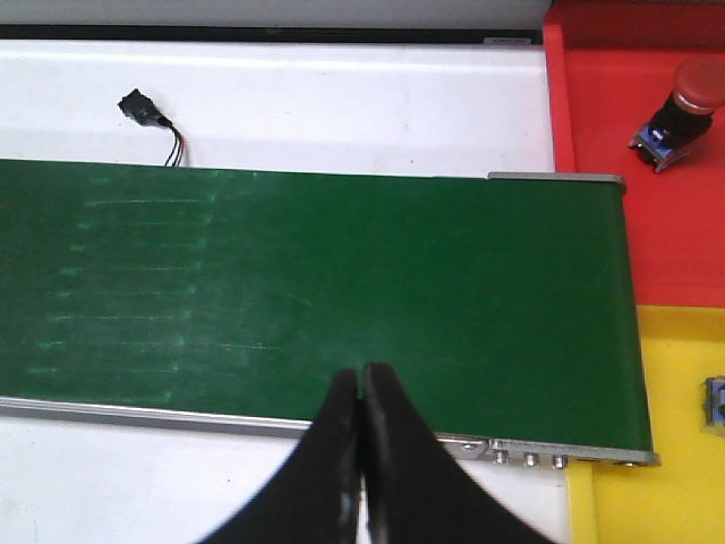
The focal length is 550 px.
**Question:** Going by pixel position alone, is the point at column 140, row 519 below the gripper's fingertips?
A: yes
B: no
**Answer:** A

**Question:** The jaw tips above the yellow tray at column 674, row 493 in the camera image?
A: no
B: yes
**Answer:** B

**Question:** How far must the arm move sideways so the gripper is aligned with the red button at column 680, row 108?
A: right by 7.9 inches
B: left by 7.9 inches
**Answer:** A

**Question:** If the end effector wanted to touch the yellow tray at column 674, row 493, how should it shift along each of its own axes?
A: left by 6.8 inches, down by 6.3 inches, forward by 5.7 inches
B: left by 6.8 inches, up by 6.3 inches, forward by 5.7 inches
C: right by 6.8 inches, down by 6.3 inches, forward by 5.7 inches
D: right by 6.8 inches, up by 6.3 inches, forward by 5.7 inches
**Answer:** C

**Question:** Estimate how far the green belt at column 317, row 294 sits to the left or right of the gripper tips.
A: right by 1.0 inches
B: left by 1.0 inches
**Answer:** B

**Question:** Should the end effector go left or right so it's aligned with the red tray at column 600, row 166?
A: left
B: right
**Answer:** B

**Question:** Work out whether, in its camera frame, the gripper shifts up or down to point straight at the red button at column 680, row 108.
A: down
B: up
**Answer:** B

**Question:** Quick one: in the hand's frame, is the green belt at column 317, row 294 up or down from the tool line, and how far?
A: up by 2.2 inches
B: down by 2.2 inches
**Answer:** B

